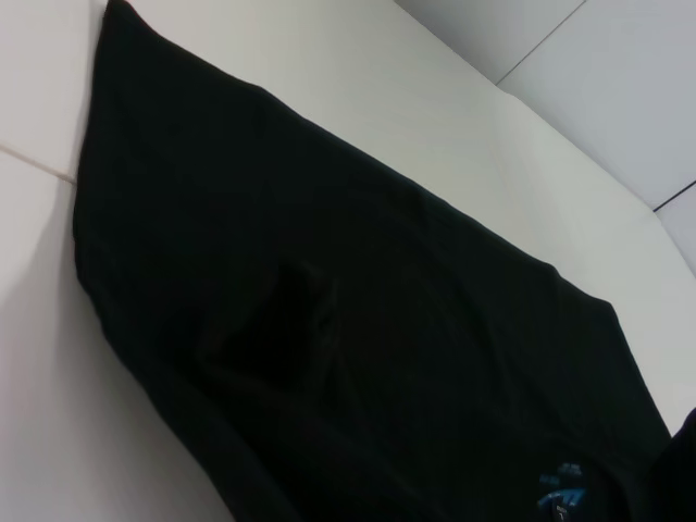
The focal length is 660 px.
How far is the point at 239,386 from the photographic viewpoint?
0.272m

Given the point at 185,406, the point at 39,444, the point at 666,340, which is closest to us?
the point at 39,444

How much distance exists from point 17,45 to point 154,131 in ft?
0.236

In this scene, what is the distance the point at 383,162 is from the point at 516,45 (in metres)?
0.500

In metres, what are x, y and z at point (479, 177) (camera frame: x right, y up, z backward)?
(0.134, 0.085, -0.643)

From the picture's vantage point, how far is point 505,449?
0.384 metres

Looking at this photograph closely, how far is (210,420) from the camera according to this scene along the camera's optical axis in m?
0.253

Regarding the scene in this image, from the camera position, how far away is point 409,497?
0.300 metres

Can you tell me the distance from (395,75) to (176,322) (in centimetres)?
45.5

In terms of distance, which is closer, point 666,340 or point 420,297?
point 420,297

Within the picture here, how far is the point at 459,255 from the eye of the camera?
1.633 ft

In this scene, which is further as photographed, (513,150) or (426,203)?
(513,150)

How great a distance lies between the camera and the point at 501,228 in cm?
60.2

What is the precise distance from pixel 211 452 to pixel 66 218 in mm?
113

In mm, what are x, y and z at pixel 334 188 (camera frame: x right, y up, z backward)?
(-4, 50, -431)

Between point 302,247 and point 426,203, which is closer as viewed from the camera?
point 302,247

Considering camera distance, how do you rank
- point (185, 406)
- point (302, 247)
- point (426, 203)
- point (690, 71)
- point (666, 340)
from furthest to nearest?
point (690, 71) > point (666, 340) > point (426, 203) > point (302, 247) > point (185, 406)

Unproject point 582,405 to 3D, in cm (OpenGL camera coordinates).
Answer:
(17.7, -10.3, -48.9)

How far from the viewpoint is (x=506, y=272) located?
0.538 m

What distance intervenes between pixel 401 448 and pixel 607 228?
2.063ft

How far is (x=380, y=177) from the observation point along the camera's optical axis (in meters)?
0.486

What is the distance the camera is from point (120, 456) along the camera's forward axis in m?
0.226

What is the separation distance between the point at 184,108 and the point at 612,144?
0.839m
